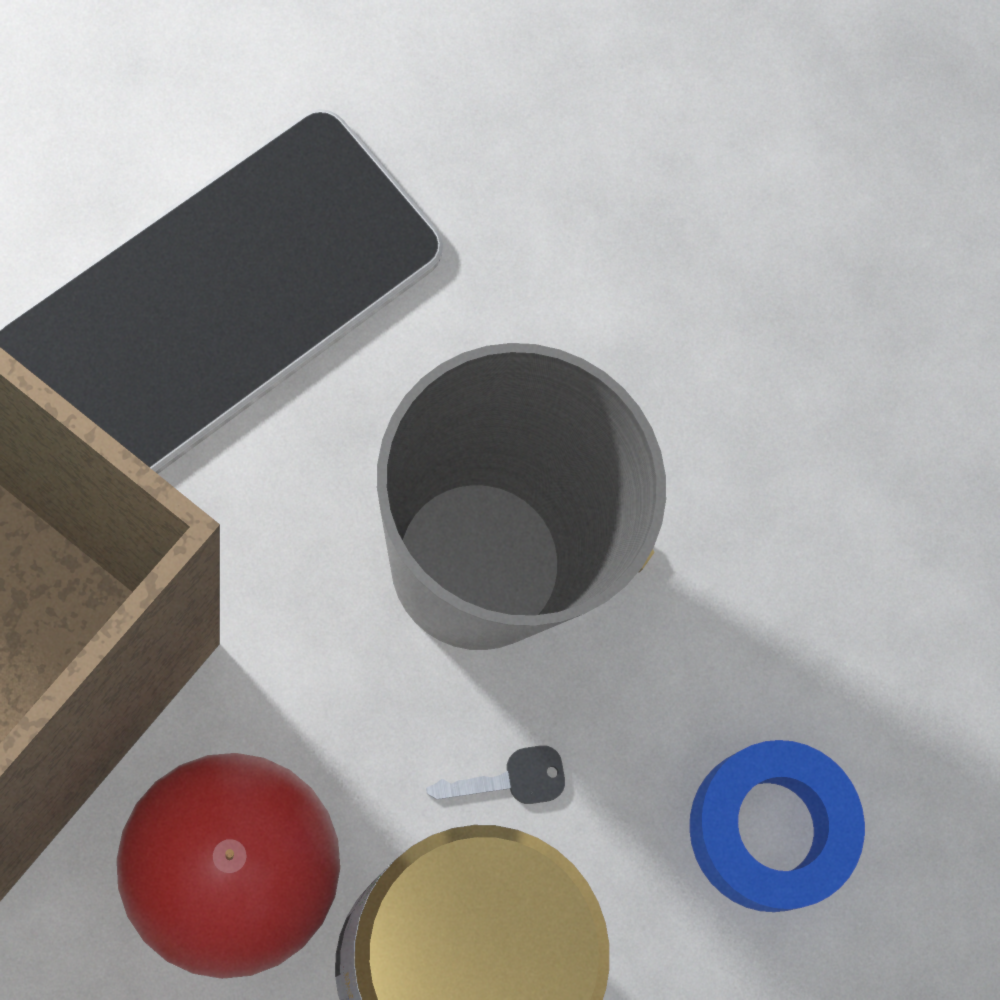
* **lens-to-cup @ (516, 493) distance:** 28 inches
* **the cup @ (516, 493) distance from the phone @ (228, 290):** 5 inches
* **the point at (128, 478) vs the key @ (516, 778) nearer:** The point at (128, 478)
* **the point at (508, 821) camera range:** 27 inches
